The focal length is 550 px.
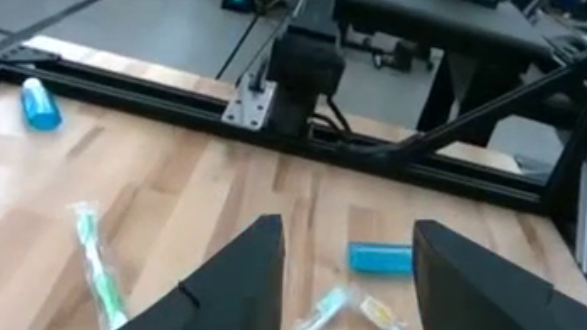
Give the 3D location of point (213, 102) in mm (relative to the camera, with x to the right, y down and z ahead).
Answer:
(-106, -83, 734)

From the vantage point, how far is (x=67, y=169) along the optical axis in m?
0.554

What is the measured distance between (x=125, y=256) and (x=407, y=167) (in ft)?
1.247

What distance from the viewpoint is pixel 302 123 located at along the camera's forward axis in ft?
2.299

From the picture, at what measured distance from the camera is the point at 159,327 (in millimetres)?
65

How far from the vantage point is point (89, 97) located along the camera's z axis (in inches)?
26.98

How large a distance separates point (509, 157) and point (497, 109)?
0.668 feet

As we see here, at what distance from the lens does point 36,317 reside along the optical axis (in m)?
0.393

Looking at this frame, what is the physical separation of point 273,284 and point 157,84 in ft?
2.280

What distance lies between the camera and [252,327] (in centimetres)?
7.5

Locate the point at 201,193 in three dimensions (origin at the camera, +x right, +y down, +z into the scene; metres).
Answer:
(-0.095, 0.029, 0.575)

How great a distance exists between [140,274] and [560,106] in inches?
22.71

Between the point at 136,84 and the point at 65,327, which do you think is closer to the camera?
the point at 65,327

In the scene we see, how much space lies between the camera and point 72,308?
0.407 m

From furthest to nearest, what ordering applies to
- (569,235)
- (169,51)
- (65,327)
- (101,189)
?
(169,51), (569,235), (101,189), (65,327)

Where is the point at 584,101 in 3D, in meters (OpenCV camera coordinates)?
(0.355, -0.078, 0.663)

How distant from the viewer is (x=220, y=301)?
7.2 centimetres

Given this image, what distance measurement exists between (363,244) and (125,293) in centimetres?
22.4

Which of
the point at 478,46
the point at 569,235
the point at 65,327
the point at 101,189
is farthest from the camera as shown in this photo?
the point at 478,46

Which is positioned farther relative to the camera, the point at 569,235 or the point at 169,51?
the point at 169,51

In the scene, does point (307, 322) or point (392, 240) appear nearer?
point (307, 322)

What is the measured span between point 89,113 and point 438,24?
1.965 feet

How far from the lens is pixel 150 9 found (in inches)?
145.33
